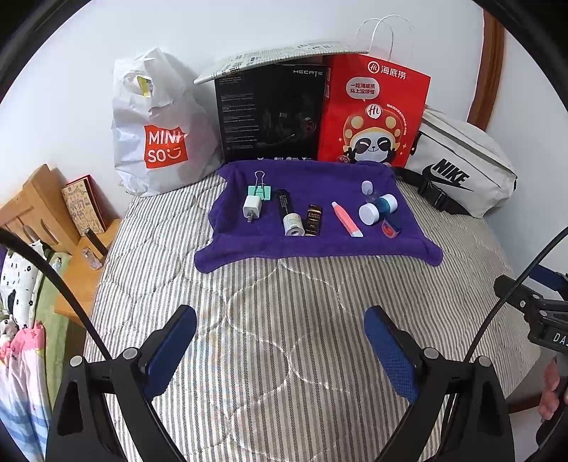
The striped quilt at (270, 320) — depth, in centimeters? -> Approx. 26.7 centimeters.
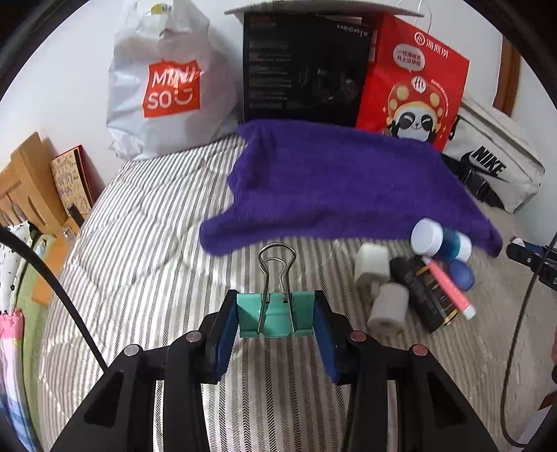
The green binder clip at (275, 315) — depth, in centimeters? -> Approx. 10.6 centimeters.
